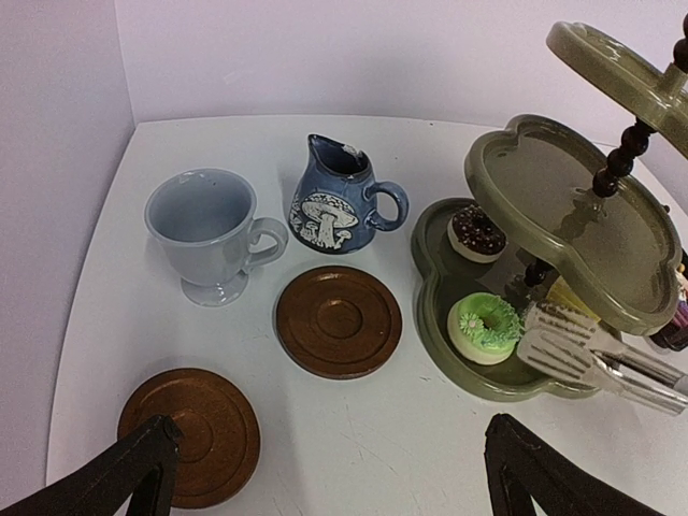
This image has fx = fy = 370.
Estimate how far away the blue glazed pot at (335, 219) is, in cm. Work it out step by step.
Real size: about 10.7 cm
Edge pixels: (298, 188), (406, 215)
Size in the image = sqrt((406 - 298)^2 + (215 - 188)^2) = 111 px
Depth = focal length * real size / size in the image = 370 * 10.7 / 111 = 35.7 cm
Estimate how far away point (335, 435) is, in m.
0.255
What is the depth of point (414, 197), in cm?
44.8
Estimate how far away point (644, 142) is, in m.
0.196
